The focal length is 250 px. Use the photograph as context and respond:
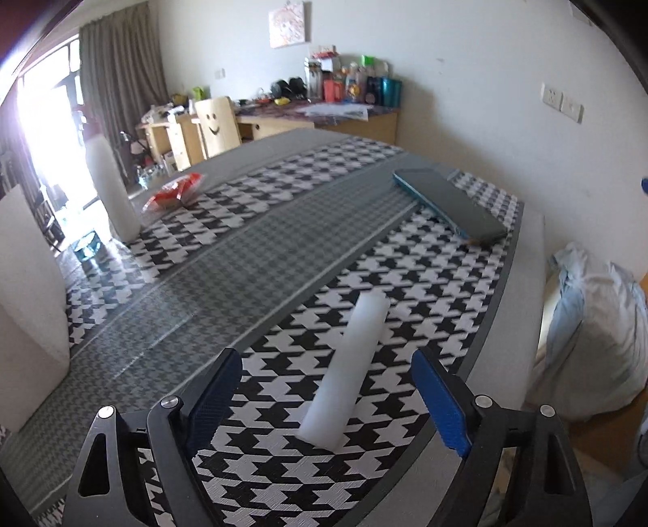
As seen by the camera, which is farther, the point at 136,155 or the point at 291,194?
the point at 136,155

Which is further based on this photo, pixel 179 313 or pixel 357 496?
pixel 179 313

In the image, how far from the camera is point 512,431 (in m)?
0.052

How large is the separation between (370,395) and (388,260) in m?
0.119

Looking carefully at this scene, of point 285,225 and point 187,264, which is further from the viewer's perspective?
point 285,225

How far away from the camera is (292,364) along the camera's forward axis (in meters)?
0.151

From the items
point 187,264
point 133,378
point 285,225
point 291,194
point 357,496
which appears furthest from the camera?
point 291,194

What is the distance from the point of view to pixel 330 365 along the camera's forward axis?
0.467 ft

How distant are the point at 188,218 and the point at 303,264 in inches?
6.93

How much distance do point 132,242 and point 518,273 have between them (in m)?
0.453

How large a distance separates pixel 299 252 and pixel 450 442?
0.188 metres

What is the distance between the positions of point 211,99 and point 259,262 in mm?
1056

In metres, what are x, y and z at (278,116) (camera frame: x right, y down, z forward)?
(-0.162, -0.571, 0.709)

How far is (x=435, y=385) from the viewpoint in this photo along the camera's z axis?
84mm

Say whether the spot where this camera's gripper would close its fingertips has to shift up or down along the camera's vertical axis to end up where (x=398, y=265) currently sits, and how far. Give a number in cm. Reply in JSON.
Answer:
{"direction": "up", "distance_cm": 4.9}

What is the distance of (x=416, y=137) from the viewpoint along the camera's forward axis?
96.9cm

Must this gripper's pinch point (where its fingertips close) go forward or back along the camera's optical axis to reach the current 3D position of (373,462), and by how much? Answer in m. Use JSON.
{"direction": "back", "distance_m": 0.022}

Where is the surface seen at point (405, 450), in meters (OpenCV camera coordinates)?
(0.044, 0.094, 0.112)

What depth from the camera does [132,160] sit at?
6.579 ft

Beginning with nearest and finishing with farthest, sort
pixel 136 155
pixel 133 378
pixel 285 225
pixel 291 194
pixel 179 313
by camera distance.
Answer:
pixel 133 378, pixel 179 313, pixel 285 225, pixel 291 194, pixel 136 155

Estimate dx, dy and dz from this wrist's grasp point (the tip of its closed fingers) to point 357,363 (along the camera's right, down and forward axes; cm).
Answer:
(1.9, 1.3, 1.3)

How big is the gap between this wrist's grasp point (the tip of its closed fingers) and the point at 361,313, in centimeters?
4.6

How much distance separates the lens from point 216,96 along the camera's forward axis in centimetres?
164.2

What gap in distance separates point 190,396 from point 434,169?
1.457ft

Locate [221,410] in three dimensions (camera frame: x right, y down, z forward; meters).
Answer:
(-0.040, 0.049, 0.081)

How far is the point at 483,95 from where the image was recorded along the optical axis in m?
0.633

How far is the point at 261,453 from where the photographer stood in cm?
11.2
